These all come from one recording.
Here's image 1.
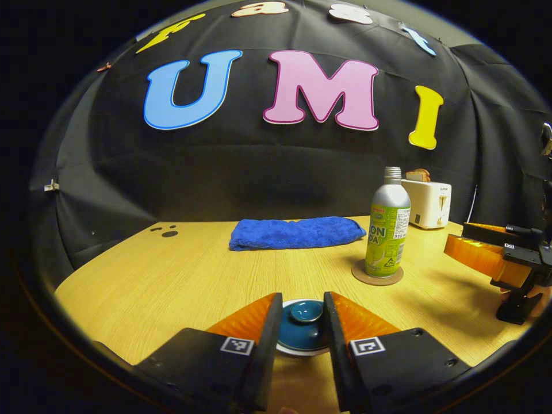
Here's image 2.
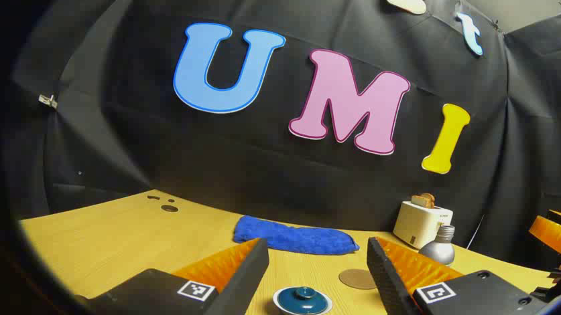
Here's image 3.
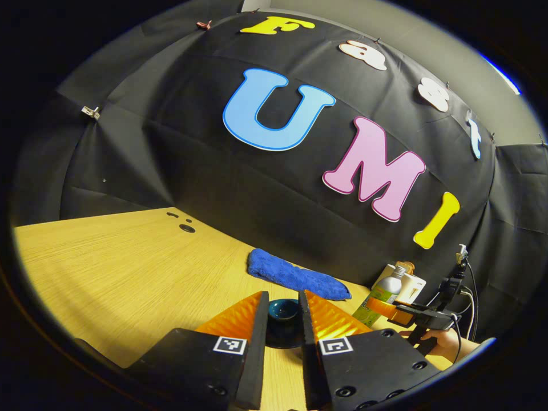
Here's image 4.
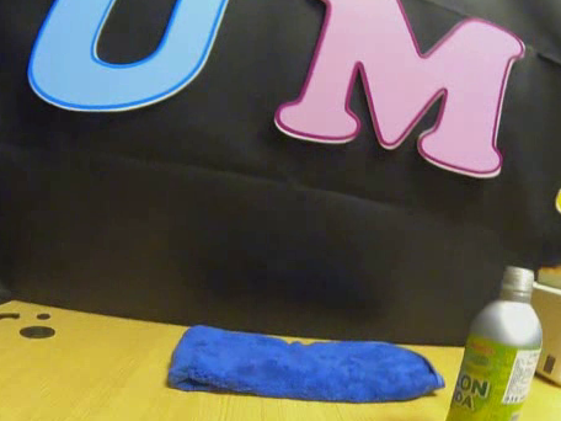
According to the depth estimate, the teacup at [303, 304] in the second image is 208 millimeters from the camera.
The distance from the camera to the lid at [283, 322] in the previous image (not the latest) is 98 millimeters.
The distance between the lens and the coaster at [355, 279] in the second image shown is 370 millimeters.
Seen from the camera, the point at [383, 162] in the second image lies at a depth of 674 millimeters.
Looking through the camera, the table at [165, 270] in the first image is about 291 millimeters away.
